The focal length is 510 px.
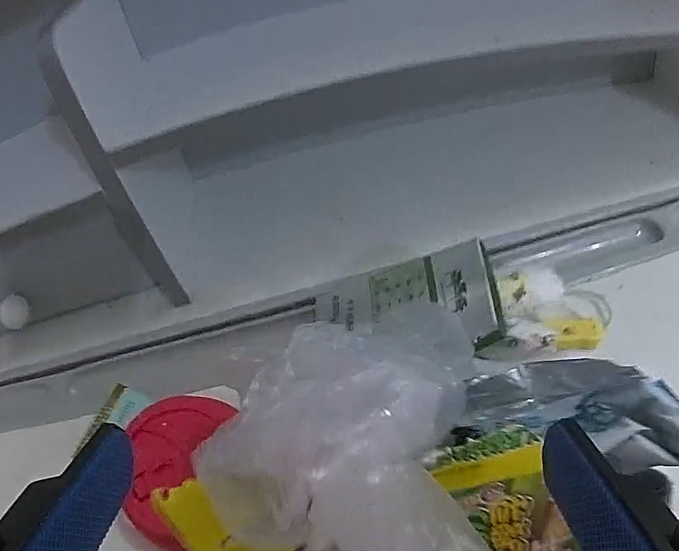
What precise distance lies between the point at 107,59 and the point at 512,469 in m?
0.30

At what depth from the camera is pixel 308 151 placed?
16.71 inches

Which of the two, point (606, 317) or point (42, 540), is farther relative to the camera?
point (606, 317)

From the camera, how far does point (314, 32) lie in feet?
0.98

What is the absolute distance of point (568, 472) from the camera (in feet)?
0.31

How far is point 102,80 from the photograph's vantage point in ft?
0.82

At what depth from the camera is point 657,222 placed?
303 millimetres

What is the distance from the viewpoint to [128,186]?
26.1cm

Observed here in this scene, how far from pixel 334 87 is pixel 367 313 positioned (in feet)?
0.39

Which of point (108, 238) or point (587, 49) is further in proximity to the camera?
point (108, 238)

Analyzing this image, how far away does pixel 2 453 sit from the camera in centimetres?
27.0

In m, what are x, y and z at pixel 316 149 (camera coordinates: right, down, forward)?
(-0.019, -0.108, 0.425)

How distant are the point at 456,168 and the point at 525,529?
282 mm

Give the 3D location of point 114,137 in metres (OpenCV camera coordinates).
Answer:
(-0.121, -0.075, 0.247)

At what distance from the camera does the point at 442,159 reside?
0.39 meters

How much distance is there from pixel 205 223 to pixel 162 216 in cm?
7.0

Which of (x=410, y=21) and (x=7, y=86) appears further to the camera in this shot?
(x=7, y=86)
